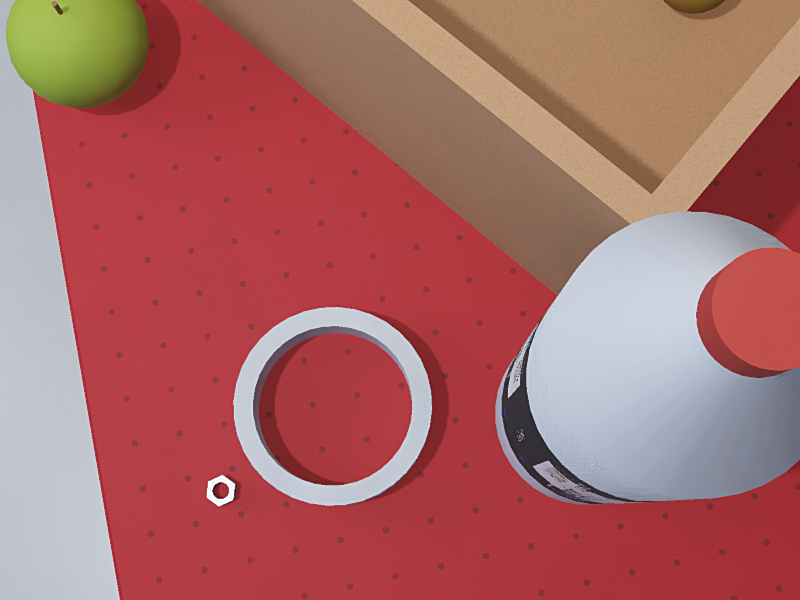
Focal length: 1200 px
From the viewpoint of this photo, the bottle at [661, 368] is 324 mm away.
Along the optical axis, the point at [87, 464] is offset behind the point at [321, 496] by 665 mm.
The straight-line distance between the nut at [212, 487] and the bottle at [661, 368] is 313 mm.
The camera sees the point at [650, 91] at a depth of 621 mm.
